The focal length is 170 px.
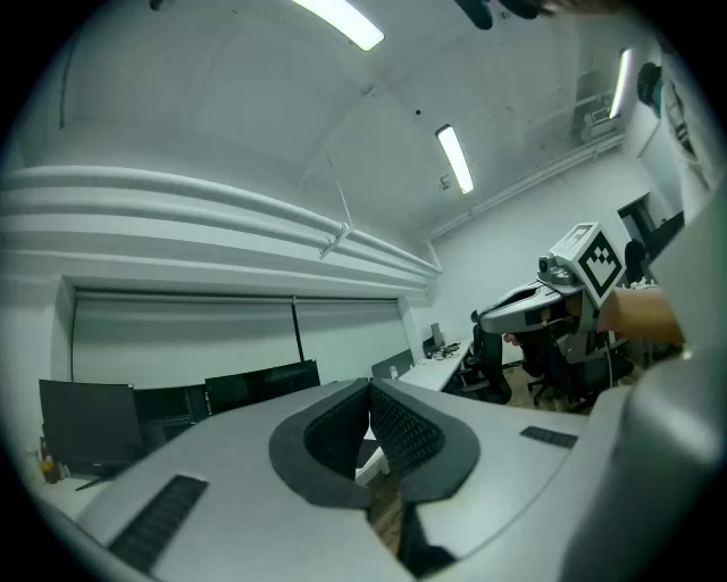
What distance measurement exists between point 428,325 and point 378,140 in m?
2.92

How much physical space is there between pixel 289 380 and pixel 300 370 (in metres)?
0.09

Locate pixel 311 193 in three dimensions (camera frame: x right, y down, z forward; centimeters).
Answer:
(-65.4, -121.3, 187.9)

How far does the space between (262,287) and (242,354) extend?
52.7 cm

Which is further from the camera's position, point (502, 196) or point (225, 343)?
point (502, 196)

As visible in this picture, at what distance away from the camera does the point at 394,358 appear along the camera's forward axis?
72.24 inches

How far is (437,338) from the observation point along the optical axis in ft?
8.63

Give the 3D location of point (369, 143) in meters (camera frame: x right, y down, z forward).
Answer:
(0.051, -1.737, 1.627)

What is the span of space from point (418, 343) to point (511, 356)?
1773 mm

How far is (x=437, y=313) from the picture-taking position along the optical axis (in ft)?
10.64

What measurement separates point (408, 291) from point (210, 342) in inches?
105.86

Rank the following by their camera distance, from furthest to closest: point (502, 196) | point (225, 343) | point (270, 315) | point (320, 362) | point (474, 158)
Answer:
point (502, 196)
point (474, 158)
point (320, 362)
point (270, 315)
point (225, 343)

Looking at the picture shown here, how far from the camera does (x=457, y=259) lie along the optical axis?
3.05 meters

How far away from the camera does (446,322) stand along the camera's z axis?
310.6 cm

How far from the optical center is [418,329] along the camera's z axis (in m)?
2.65

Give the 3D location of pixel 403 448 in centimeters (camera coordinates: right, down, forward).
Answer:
(1.9, 7.6, 6.5)

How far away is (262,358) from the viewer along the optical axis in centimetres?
115.9

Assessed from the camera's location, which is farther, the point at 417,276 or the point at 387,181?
the point at 417,276

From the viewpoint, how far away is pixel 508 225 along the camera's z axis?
7.953 ft

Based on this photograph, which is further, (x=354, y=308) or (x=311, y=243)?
(x=354, y=308)

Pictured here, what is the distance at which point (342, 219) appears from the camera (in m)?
2.15

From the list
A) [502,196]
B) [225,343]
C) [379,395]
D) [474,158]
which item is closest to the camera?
[379,395]

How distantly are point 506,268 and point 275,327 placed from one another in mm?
3441
